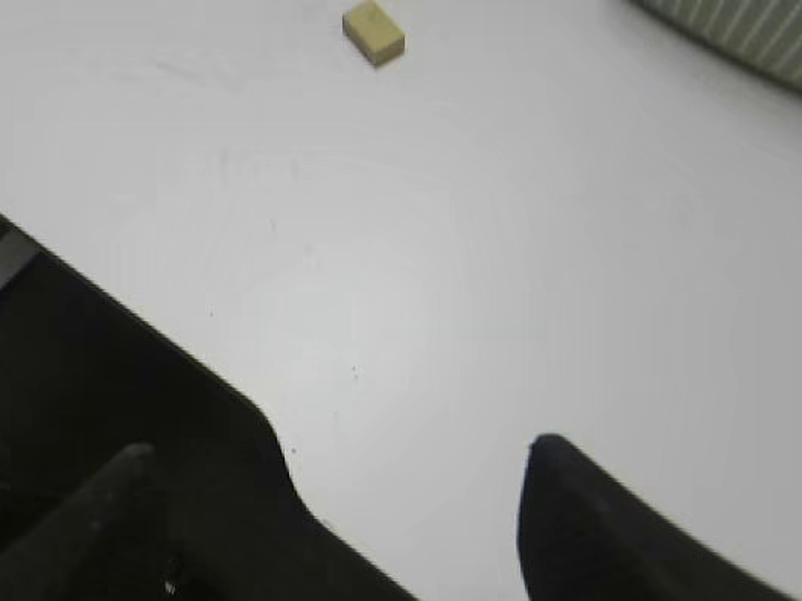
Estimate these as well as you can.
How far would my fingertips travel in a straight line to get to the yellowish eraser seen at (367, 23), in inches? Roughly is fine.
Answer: 14
